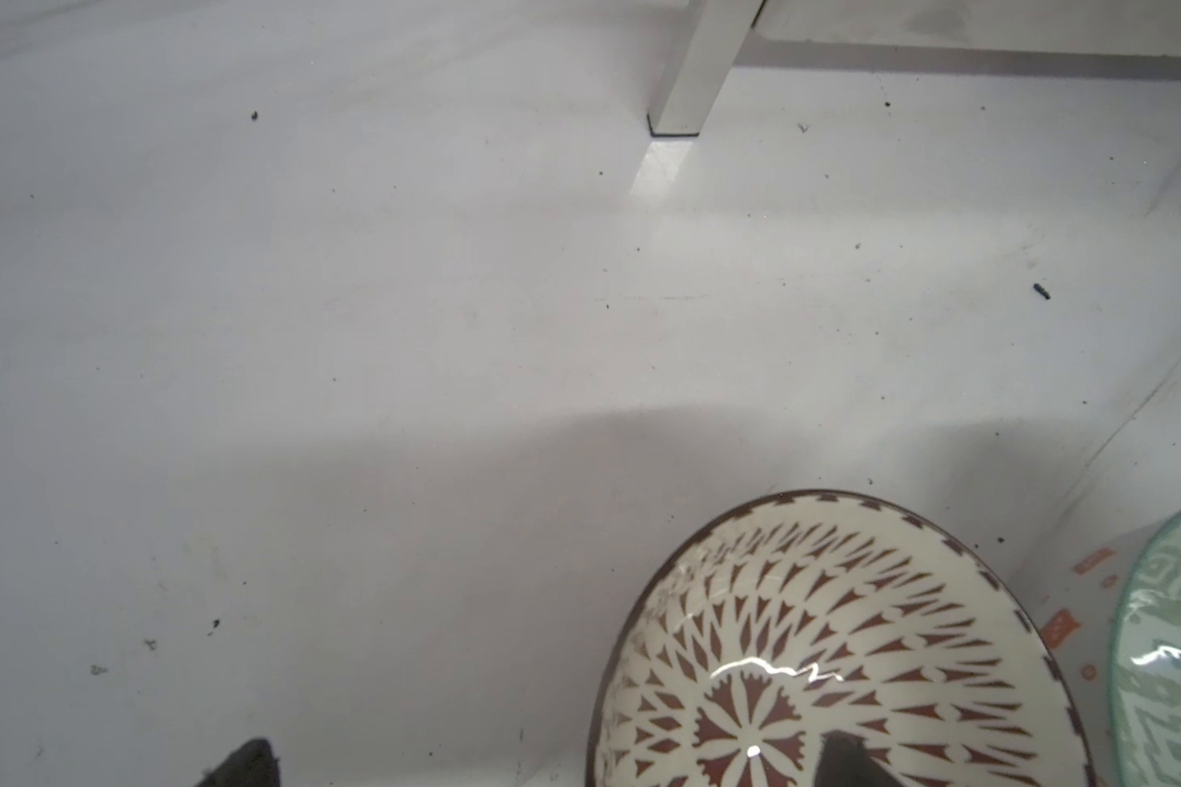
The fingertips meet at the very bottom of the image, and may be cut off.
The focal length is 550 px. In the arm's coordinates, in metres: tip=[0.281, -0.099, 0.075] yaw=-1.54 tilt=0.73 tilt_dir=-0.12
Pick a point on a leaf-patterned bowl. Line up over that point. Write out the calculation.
Leaf-patterned bowl: at (820, 618)
Going straight down, the gripper lands at: (511, 710)
Gap right in the picture ≈ 0.087 m
Gap up in the picture ≈ 0.024 m
Picture right, in the arm's axes = (cos(yaw), sin(yaw)) = (cos(-1.54), sin(-1.54)) = (0.031, -1.000)
Picture up, in the arm's axes = (-sin(yaw), cos(yaw)) = (1.000, 0.031)
Move = gap right × picture right + gap up × picture up = 0.087 × (0.031, -1.000) + 0.024 × (1.000, 0.031) = (0.027, -0.086) m
New position = tip + move = (0.281, -0.099) + (0.027, -0.086) = (0.308, -0.185) m
Length of the move = √(0.027² + (-0.086)²) = 0.090 m
Already lined up (within 0.02 m)? 0.090 ≥ 0.02, so no
